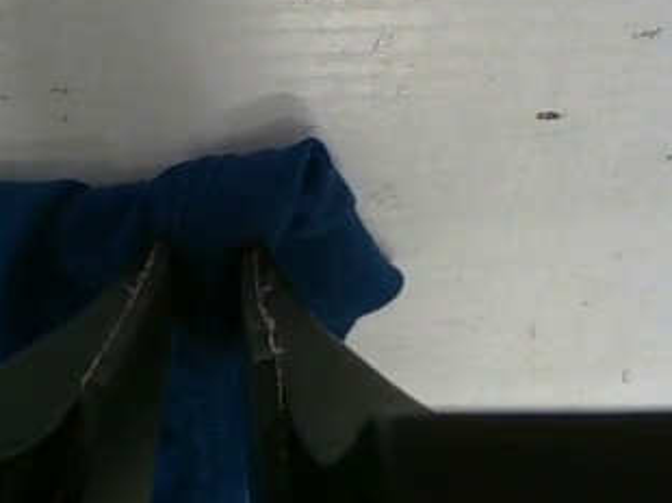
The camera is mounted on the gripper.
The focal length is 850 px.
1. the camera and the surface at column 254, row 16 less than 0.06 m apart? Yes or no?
no
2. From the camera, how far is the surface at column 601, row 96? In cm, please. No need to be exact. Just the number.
16
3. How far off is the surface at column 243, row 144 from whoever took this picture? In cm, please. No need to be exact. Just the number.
15
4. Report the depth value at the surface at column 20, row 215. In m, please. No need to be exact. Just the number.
0.14
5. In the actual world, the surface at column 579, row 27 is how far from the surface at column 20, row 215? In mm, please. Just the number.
102
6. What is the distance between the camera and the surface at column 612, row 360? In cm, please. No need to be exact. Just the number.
20
